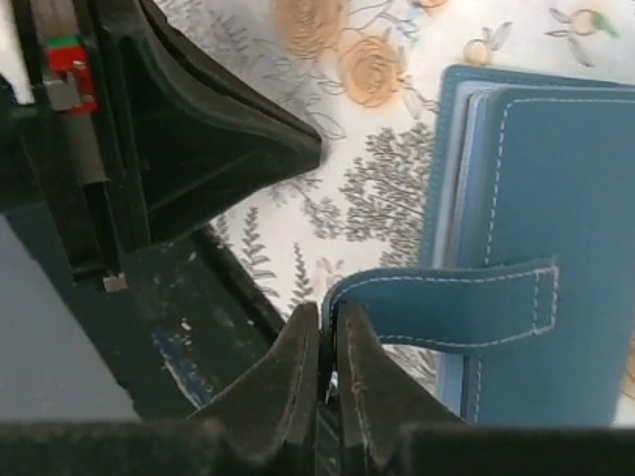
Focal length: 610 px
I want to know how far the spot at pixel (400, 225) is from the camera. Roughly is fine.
~25cm
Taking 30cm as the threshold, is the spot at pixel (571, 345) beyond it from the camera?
no
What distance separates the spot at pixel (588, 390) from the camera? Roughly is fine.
~18cm
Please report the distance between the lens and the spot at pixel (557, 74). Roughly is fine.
~20cm
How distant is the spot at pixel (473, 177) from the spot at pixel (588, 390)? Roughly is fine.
~8cm
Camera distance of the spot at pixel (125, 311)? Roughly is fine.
~37cm
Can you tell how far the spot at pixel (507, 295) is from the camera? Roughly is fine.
~15cm
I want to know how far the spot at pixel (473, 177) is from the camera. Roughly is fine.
~14cm
